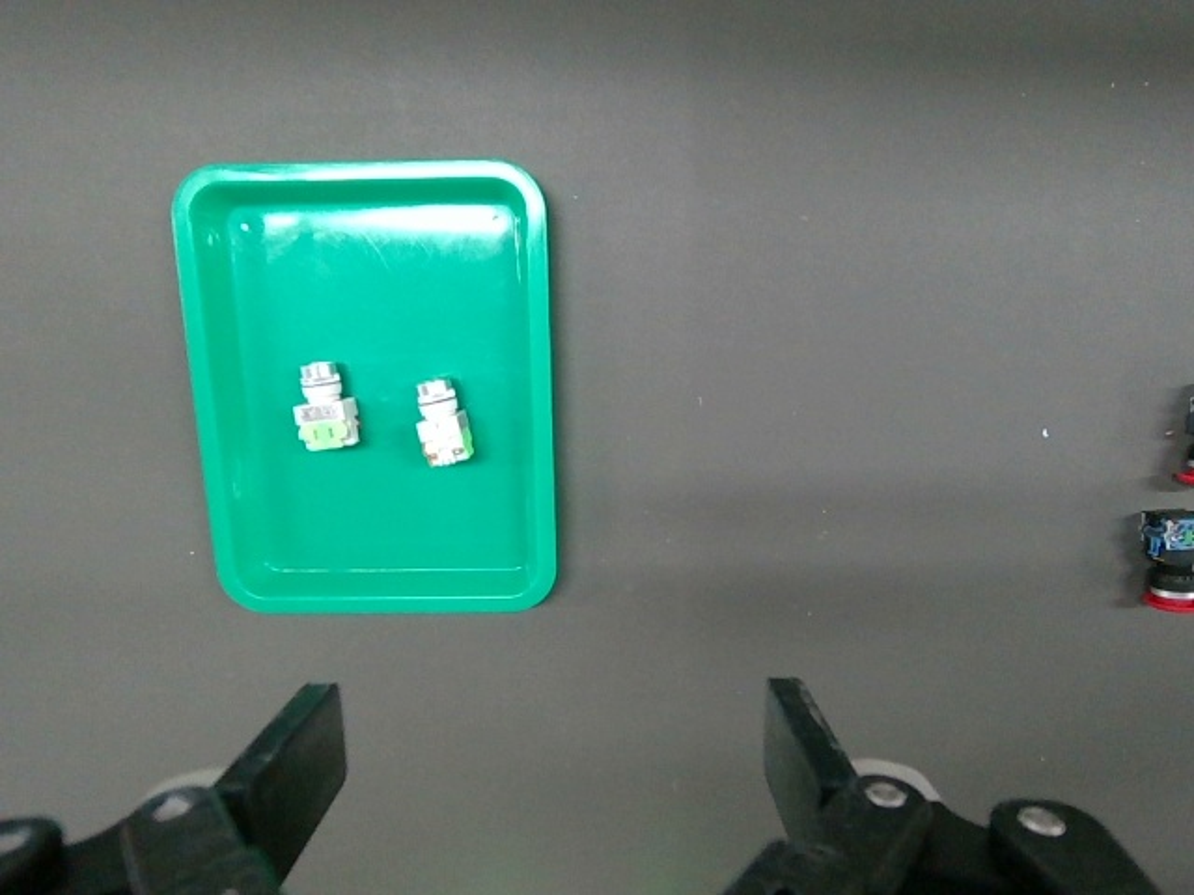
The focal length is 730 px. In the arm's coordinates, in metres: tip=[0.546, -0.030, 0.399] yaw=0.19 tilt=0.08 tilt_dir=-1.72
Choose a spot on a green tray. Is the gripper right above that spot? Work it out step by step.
Green tray: pixel (400, 271)
Spot straight below the gripper: (603, 450)
Offset right in the image ≈ -0.147 m
Offset up in the image ≈ 0.139 m
Image right, in the arm's axes = (cos(yaw), sin(yaw)) = (cos(0.19), sin(0.19)) = (0.982, 0.189)
Image up, in the arm's axes = (-sin(yaw), cos(yaw)) = (-0.189, 0.982)
Move = offset right × image right + offset up × image up = -0.147 × (0.982, 0.189) + 0.139 × (-0.189, 0.982) = (-0.171, 0.109) m
New position = tip + move = (0.546, -0.030) + (-0.171, 0.109) = (0.375, 0.079) m
Distance to move = √((-0.171)² + 0.109²) = 0.203 m
Lined up (within 0.02 m)? 0.203 ≥ 0.02, so no
